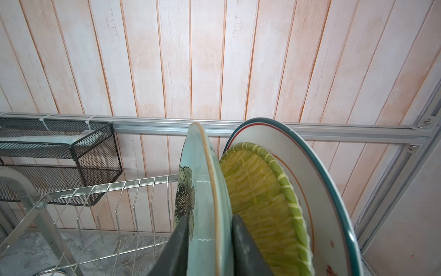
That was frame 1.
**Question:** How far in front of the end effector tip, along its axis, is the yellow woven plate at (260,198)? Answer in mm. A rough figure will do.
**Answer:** 42

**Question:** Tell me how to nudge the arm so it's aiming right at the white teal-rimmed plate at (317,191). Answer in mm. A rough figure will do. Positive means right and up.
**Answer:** [72, 12]

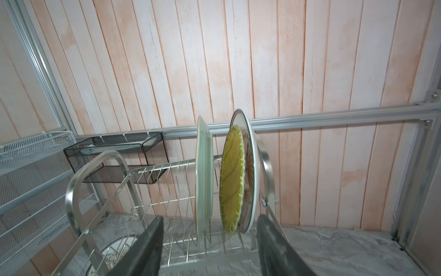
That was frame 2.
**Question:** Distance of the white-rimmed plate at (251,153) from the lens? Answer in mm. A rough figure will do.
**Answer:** 203

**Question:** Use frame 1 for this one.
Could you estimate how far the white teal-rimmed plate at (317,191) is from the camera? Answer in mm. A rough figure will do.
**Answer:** 100

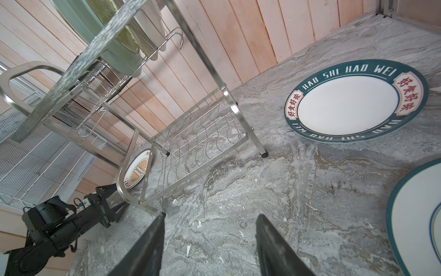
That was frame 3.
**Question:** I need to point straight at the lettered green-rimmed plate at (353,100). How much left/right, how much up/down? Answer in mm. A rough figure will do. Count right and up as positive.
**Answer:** [282, 10]

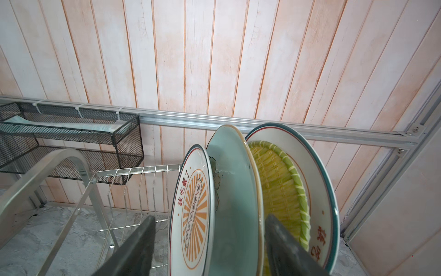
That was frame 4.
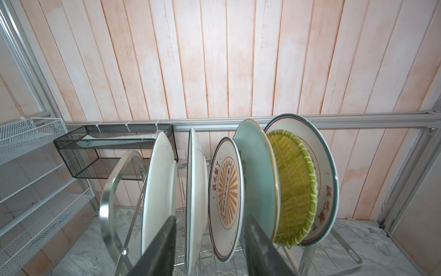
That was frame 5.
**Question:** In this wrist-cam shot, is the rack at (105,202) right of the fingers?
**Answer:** No

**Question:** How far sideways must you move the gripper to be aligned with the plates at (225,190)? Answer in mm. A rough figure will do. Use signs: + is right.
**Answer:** 31

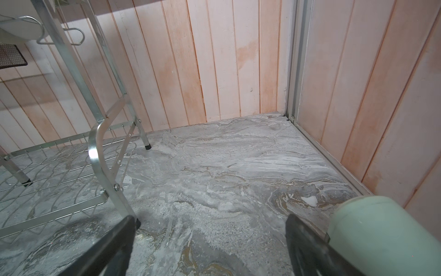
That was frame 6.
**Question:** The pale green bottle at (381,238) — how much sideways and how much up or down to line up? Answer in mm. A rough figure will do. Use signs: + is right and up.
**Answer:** [129, -28]

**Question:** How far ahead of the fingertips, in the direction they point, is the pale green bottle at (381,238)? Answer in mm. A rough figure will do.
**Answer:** 7

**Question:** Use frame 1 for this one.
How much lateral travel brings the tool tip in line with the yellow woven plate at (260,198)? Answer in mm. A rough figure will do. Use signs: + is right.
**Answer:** 49

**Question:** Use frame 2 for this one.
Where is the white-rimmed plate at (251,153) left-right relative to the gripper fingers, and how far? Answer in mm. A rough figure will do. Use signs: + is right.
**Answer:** 57

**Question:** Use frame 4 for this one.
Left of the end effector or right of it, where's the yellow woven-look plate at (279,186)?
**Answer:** right

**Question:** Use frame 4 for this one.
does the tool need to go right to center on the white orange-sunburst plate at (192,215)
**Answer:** No

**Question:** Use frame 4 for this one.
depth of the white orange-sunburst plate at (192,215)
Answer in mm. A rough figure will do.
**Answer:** 206

